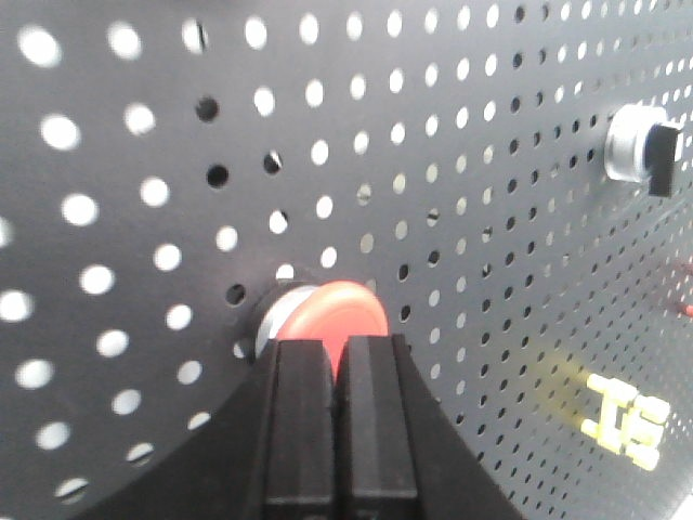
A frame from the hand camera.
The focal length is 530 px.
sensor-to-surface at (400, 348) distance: 105 mm
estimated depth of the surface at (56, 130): 112 mm
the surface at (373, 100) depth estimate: 161 mm
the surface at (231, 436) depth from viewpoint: 77 mm
